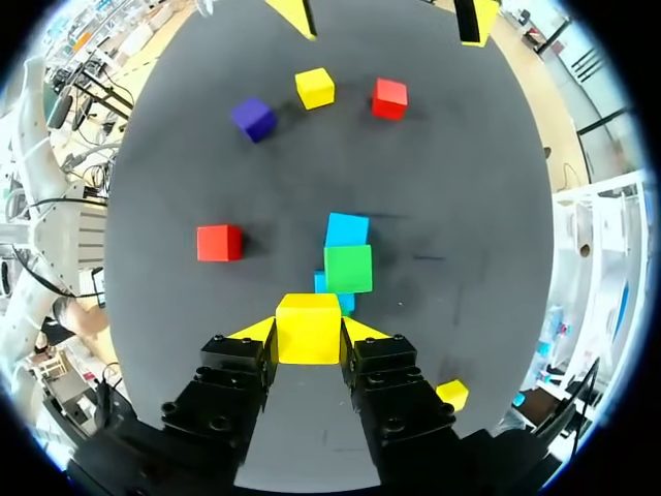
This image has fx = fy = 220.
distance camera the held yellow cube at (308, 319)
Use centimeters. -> 9.4cm
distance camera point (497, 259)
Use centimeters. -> 18.7cm
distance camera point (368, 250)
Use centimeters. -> 13.4cm
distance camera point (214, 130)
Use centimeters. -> 20.0cm
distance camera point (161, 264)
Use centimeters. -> 20.0cm
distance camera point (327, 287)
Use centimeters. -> 13.5cm
